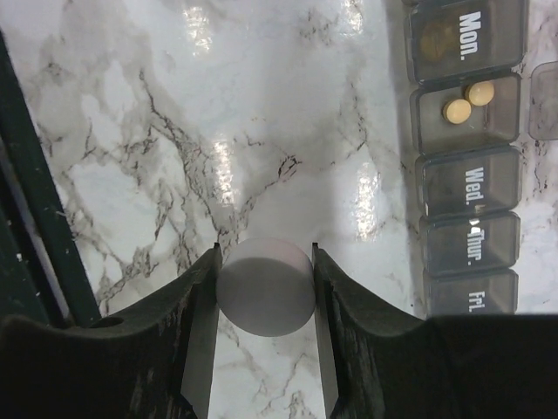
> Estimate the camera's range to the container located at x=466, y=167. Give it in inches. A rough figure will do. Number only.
5
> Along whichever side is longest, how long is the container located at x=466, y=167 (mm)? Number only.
39
